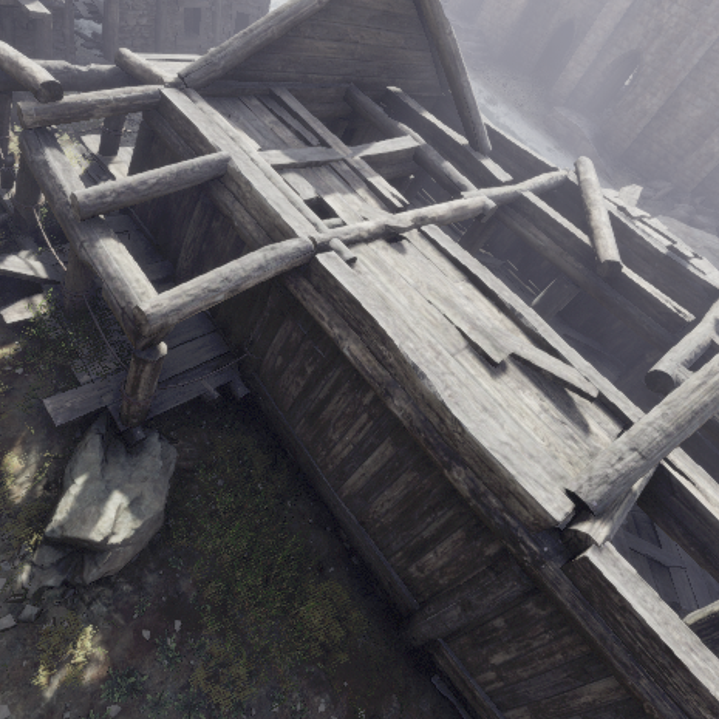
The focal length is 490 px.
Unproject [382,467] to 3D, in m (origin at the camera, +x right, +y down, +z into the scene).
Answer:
(0.29, 1.49, 7.22)

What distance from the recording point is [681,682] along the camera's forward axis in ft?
17.2

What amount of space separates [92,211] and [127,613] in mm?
5408

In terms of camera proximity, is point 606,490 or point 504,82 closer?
point 606,490

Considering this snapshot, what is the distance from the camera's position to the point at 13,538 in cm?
646

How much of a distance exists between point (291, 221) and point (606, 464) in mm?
5026

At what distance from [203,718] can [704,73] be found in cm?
3408

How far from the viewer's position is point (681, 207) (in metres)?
27.1

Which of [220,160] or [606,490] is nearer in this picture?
[606,490]

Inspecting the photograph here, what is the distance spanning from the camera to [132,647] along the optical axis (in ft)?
20.9

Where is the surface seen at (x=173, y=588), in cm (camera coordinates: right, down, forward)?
(-257, 309, 690)

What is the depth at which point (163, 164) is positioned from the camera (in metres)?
8.84

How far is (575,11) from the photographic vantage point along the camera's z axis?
1182 inches

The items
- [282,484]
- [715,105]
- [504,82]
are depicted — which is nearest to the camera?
[282,484]

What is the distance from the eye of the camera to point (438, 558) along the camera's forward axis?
274 inches

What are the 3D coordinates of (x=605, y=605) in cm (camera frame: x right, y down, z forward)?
(246, 246, 552)

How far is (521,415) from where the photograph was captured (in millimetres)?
6601

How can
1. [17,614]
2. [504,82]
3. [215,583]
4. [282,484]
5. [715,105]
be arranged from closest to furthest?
[17,614], [215,583], [282,484], [715,105], [504,82]

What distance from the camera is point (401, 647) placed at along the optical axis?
306 inches

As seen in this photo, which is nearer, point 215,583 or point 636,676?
point 636,676

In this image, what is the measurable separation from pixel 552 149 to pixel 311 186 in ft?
85.7

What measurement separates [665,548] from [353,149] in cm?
1170

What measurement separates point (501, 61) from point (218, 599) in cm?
3796
